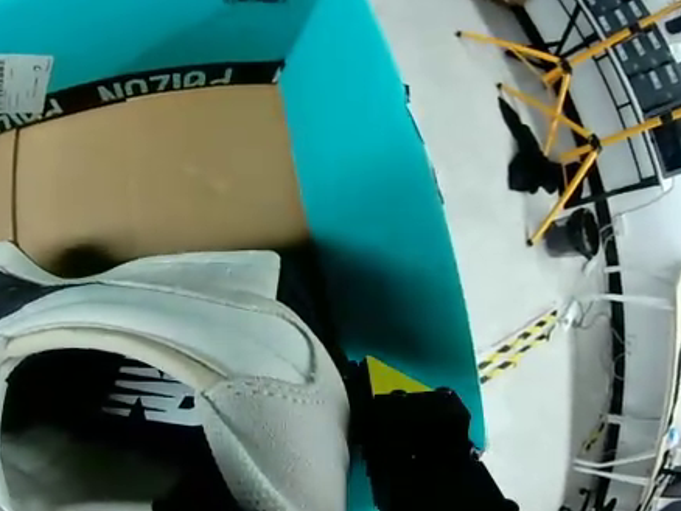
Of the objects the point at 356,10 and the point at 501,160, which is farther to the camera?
the point at 501,160

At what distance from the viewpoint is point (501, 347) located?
1386mm

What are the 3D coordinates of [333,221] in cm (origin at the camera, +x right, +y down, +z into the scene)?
(-0.5, -2.3, 22.1)

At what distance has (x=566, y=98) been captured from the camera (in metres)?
1.856

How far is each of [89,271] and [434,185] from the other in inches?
9.42

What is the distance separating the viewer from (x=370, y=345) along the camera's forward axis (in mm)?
208

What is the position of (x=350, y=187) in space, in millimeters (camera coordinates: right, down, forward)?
(6, -40, 190)

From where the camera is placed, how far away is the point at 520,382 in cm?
142.9

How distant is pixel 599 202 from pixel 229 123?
2592mm

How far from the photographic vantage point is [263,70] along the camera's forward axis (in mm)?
241

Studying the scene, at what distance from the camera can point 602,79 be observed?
4.906 feet

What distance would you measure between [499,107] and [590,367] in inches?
74.21

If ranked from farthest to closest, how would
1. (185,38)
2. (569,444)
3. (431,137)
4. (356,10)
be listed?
(569,444) → (431,137) → (185,38) → (356,10)

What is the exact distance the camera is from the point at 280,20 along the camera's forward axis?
0.595ft

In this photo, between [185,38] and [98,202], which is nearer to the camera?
[185,38]

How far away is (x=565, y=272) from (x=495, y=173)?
813 millimetres

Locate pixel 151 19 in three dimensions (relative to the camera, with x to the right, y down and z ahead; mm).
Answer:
(-117, -144, 139)

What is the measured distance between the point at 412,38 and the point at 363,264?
171.4cm

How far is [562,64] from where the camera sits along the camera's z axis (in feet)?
4.356

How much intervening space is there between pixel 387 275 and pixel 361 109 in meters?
0.089

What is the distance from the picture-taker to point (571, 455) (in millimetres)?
1642

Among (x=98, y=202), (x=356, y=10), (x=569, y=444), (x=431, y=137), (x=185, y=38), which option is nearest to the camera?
(x=356, y=10)

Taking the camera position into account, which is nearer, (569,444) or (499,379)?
(499,379)
